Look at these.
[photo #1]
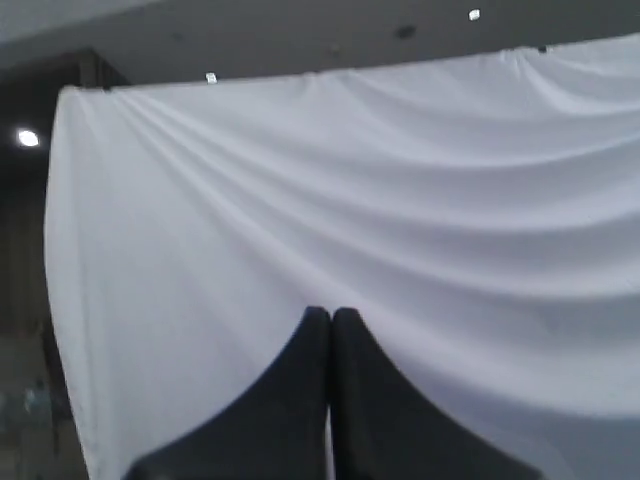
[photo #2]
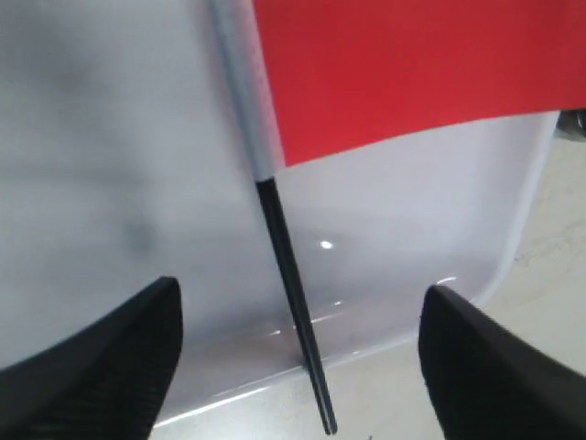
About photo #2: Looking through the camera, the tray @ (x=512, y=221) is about 19 cm away.
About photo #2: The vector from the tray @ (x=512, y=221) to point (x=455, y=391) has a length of 12 cm.
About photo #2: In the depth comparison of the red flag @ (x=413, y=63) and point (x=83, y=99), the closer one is point (x=83, y=99).
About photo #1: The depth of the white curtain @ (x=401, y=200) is 113 cm.
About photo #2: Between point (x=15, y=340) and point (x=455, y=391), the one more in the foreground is point (x=455, y=391).
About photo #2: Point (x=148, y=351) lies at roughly 10 cm from the camera.
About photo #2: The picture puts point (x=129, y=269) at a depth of 13 cm.
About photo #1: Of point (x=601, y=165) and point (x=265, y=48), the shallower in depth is point (x=601, y=165).
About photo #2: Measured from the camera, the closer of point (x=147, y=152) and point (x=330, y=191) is point (x=147, y=152).
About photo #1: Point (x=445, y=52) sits 279 cm from the camera.
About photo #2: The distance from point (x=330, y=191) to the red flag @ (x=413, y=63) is 4 cm.
